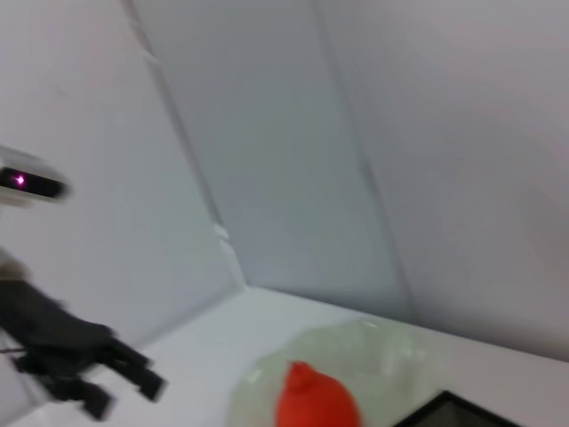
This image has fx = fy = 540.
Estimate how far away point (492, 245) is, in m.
0.568
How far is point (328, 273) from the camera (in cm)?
82.9
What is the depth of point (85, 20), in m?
0.889
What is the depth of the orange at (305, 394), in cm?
52.4
